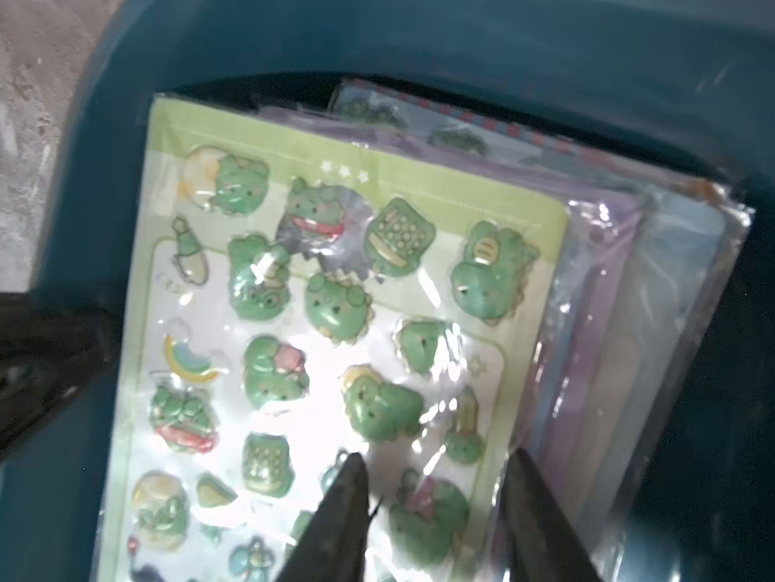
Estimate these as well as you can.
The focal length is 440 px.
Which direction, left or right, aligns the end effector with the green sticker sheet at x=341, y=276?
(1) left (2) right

1

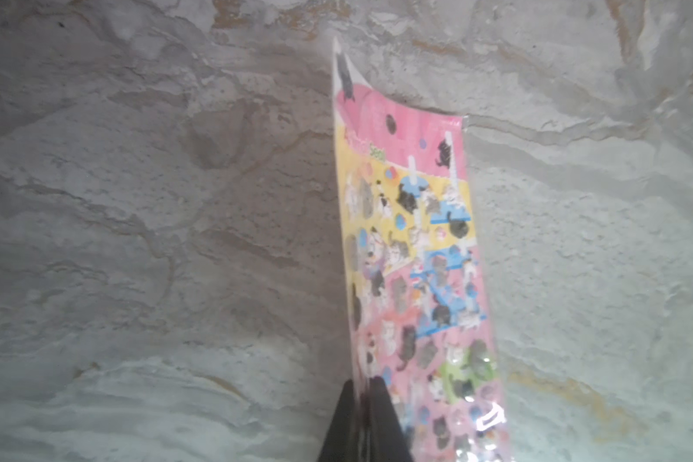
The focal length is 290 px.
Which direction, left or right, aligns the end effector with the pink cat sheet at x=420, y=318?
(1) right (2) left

1

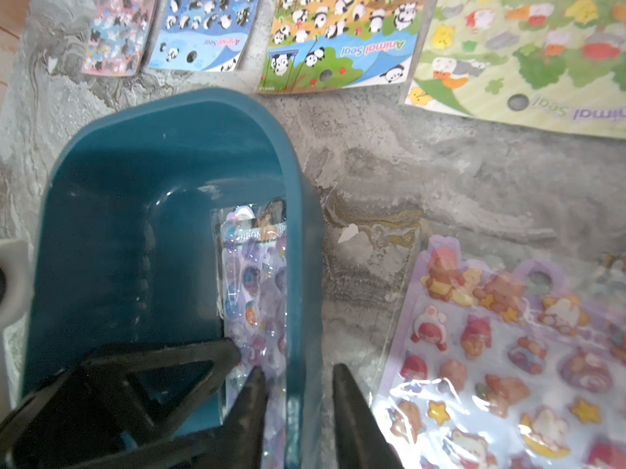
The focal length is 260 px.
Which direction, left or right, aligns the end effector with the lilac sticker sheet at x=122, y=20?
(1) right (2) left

2

